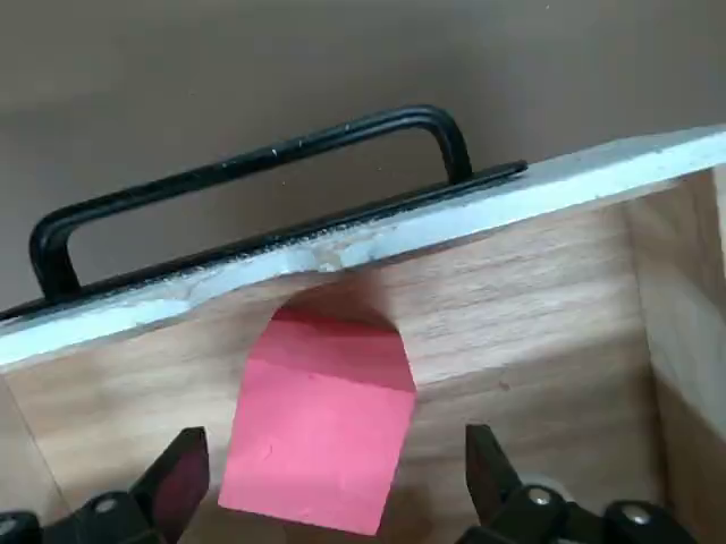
Query: In the frame, is the open drawer at pixel (533, 295) right or left of the jaws?
Result: Right
Query: From the open drawer at pixel (533, 295) to the red bag at pixel (320, 435): what is the 3D move in camera-relative left/right, up/down and forward/back? I need it in mm.
Result: 95mm to the left, 45mm down and 60mm back
